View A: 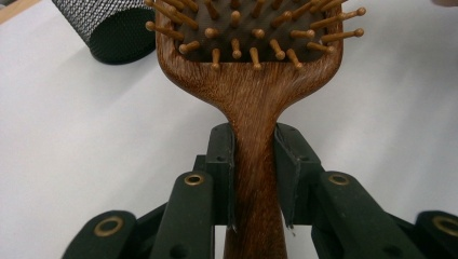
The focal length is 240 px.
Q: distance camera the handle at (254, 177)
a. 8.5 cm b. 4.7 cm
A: a
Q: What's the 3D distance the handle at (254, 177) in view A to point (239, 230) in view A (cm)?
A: 1.9 cm
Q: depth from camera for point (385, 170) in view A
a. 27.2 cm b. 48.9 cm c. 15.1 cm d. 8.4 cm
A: c
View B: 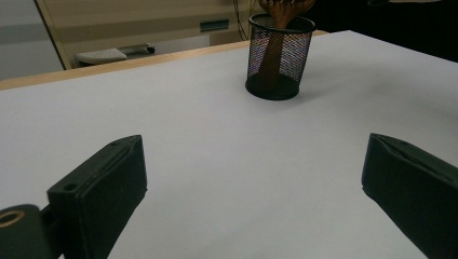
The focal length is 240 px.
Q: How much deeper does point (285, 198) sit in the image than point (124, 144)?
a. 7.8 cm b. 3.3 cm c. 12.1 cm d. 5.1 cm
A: c
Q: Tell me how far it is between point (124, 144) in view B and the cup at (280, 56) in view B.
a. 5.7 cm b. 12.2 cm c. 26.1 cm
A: c
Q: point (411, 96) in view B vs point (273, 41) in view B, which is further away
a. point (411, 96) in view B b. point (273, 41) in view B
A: a
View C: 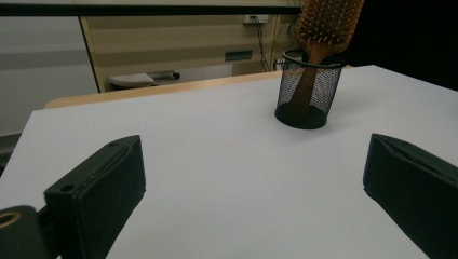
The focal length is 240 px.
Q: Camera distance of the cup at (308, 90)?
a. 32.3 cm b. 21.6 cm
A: a
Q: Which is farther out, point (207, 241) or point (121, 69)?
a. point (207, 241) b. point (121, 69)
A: b
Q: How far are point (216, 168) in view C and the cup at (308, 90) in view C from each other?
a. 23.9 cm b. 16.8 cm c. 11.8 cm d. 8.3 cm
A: b
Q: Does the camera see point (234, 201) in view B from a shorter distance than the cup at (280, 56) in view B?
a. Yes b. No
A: a
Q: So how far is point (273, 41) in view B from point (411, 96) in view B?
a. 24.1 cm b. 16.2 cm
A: a
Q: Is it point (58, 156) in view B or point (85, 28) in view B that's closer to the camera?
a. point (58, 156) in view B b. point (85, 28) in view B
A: a
